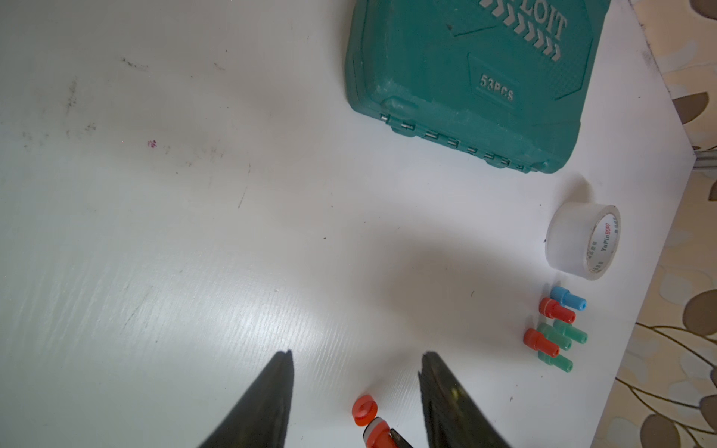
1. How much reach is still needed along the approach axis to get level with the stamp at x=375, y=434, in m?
The fingertips would draw level with the stamp at x=375, y=434 after a forward move of 0.058 m.
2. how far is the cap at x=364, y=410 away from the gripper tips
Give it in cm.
The distance from the fingertips to the cap at x=364, y=410 is 20.6 cm.
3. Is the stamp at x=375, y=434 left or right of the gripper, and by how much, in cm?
The off-center distance of the stamp at x=375, y=434 from the gripper centerline is 1.6 cm to the right.
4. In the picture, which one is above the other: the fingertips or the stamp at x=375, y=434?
In the picture, the fingertips are above the stamp at x=375, y=434.
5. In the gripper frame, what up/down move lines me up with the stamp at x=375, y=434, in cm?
In the gripper frame, the vertical correction needed to align with the stamp at x=375, y=434 is 17.2 cm down.
